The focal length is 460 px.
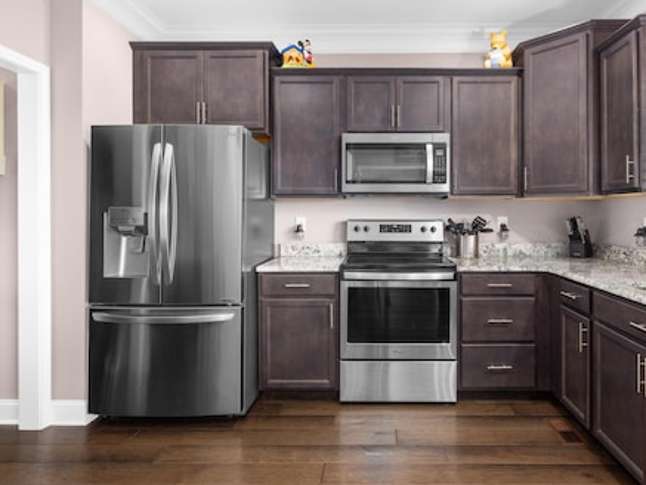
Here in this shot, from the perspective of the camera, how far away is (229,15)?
3.48 m

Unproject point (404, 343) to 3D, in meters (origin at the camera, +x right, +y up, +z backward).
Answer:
(0.54, -0.66, -3.00)

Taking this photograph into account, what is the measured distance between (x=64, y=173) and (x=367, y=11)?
2.28m

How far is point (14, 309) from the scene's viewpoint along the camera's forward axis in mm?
3001

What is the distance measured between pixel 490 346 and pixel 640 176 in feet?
4.58

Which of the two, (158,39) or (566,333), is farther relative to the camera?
(158,39)

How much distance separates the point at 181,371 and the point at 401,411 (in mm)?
1364

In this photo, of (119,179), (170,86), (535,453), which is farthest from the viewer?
(170,86)

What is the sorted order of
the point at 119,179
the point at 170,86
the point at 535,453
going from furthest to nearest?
the point at 170,86, the point at 119,179, the point at 535,453

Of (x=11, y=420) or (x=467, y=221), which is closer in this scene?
(x=11, y=420)

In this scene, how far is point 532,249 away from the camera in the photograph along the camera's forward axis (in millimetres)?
3544

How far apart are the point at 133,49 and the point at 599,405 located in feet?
12.1

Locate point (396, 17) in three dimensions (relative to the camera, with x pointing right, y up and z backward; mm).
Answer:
(557, 1686, -3338)

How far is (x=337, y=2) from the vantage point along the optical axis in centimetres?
317

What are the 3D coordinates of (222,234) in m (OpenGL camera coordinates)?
(-0.58, 0.05, -2.81)

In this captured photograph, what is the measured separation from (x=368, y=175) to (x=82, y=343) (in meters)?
2.10

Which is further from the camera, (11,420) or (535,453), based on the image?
(11,420)

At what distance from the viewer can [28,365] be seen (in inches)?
115

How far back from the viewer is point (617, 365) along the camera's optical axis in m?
2.03

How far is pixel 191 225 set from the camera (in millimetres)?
2807

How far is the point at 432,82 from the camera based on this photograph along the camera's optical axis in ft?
10.7

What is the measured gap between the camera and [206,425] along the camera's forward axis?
2901 millimetres

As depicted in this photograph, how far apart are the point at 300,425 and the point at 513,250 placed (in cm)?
208
